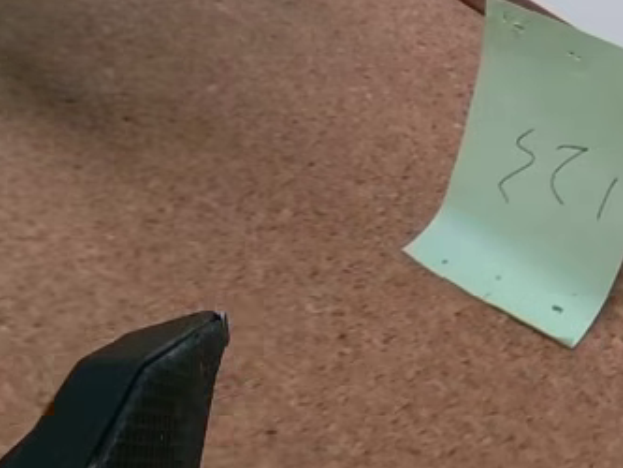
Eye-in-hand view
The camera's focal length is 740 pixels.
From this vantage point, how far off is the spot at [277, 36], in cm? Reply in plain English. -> In camera coordinates, the spot at [277, 36] has a depth of 25.8 centimetres.
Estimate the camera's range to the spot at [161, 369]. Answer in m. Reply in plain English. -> In this image, the depth of the spot at [161, 369] is roughly 0.083 metres.
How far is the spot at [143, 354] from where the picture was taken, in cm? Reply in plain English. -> The spot at [143, 354] has a depth from the camera of 8.4 centimetres.
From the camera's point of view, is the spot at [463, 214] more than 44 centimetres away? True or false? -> False
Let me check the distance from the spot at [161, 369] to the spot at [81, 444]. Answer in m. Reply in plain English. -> In the real scene, the spot at [161, 369] and the spot at [81, 444] are separated by 0.015 metres, point to point.
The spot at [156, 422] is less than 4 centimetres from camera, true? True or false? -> False
